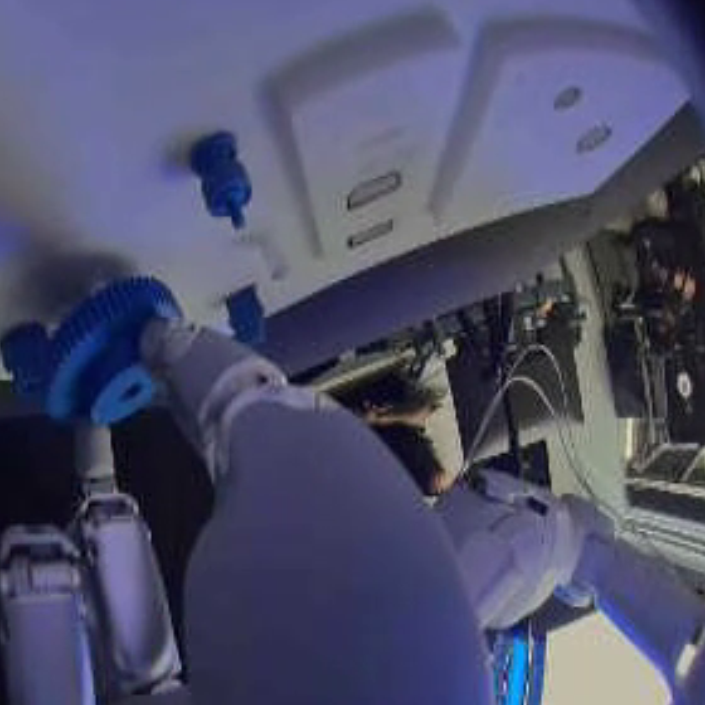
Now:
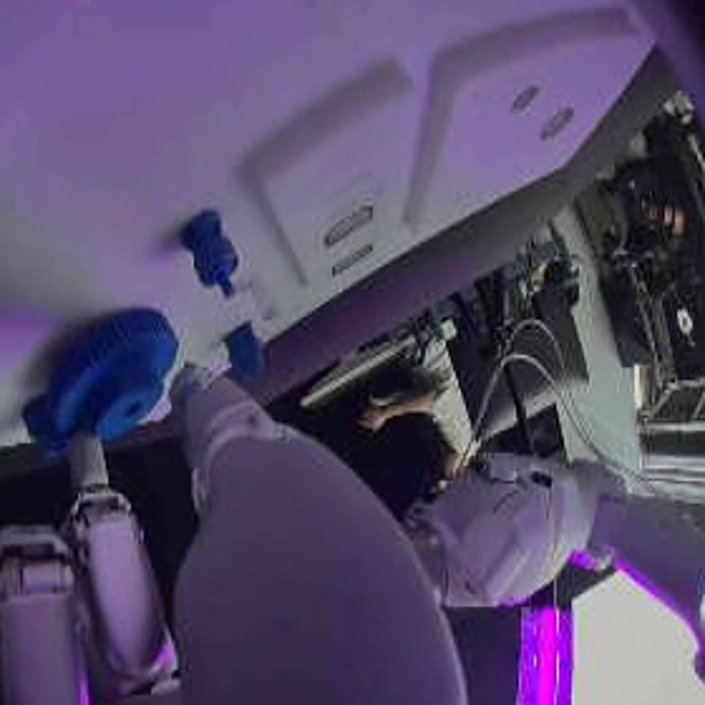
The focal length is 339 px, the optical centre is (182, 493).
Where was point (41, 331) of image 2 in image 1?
[22, 247]
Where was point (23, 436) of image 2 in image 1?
[0, 372]
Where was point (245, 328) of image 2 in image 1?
[249, 292]
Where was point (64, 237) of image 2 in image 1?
[56, 128]
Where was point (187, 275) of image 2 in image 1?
[192, 204]
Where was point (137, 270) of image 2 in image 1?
[137, 189]
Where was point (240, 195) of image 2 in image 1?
[261, 120]
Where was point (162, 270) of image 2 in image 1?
[163, 198]
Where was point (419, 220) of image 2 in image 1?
[443, 210]
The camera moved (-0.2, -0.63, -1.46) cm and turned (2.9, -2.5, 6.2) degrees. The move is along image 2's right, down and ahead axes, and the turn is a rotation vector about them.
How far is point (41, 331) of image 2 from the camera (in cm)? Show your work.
In image 1: (22, 247)
Lens distortion: too large to triangulate
Estimated depth ≈ 10.5 cm
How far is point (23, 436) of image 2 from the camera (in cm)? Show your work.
In image 1: (0, 372)
Lens distortion: too large to triangulate
Estimated depth ≈ 18.0 cm
